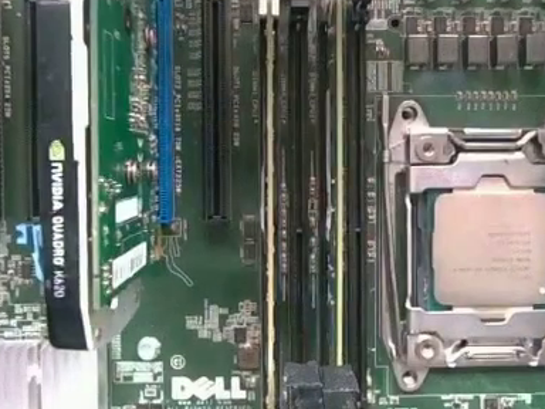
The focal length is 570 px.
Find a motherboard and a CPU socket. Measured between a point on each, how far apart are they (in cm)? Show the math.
Motherboard: at (207, 108), depth ≈ 19.5 cm
CPU socket: at (491, 283), depth ≈ 19.4 cm
Offset across the image ≈ 11.5 cm
Depth offset = 19.5 − 19.4 = 0.1 cm
Distance = √(offset across the image² + depth offset²) = √(11.5² + 0.1²) = 11.5 cm
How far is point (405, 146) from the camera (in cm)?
19.8
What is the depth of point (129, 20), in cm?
15.3
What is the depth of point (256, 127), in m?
0.198
